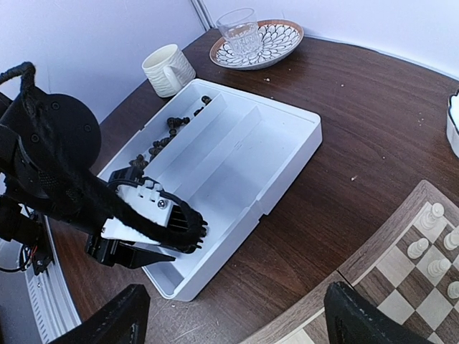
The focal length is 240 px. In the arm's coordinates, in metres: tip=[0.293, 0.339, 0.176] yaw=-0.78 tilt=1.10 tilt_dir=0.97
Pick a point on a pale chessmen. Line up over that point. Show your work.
Pale chessmen: pixel (417, 249)
Where the gripper would land: (287, 313)
Offset right in the image: about 0.132 m
Offset up in the image: about 0.033 m
Image right, in the arm's axes = (cos(yaw), sin(yaw)) = (cos(-0.78), sin(-0.78)) = (0.711, -0.703)
Image up, in the arm's axes = (-sin(yaw), cos(yaw)) = (0.703, 0.711)
Move = offset right * image right + offset up * image up = 0.132 * (0.711, -0.703) + 0.033 * (0.703, 0.711) = (0.117, -0.069) m
Goal = tip + move = (0.293, 0.339) + (0.117, -0.069) = (0.410, 0.270) m
Distance to move = sqrt(0.117^2 + (-0.069)^2) = 0.136 m
Lined up already (within 0.02 m)? 0.136 >= 0.02, so no
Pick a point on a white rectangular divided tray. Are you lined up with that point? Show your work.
White rectangular divided tray: pixel (232, 163)
Where the gripper would land: (287, 313)
Offset right in the image: about -0.057 m
Offset up in the image: about 0.204 m
Image right, in the arm's axes = (cos(yaw), sin(yaw)) = (cos(-0.78), sin(-0.78)) = (0.711, -0.703)
Image up, in the arm's axes = (-sin(yaw), cos(yaw)) = (0.703, 0.711)
Move = offset right * image right + offset up * image up = -0.057 * (0.711, -0.703) + 0.204 * (0.703, 0.711) = (0.103, 0.185) m
Goal = tip + move = (0.293, 0.339) + (0.103, 0.185) = (0.396, 0.524) m
Distance to move = sqrt(0.103^2 + 0.185^2) = 0.212 m
Lined up (within 0.02 m)? 0.212 >= 0.02, so no
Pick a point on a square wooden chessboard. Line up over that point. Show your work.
Square wooden chessboard: pixel (396, 282)
Where the gripper would land: (287, 313)
Offset right in the image: about 0.106 m
Offset up in the image: about 0.008 m
Image right, in the arm's axes = (cos(yaw), sin(yaw)) = (cos(-0.78), sin(-0.78)) = (0.711, -0.703)
Image up, in the arm's axes = (-sin(yaw), cos(yaw)) = (0.703, 0.711)
Move = offset right * image right + offset up * image up = 0.106 * (0.711, -0.703) + 0.008 * (0.703, 0.711) = (0.081, -0.069) m
Goal = tip + move = (0.293, 0.339) + (0.081, -0.069) = (0.374, 0.270) m
Distance to move = sqrt(0.081^2 + (-0.069)^2) = 0.106 m
Lined up already (within 0.02 m)? 0.106 >= 0.02, so no
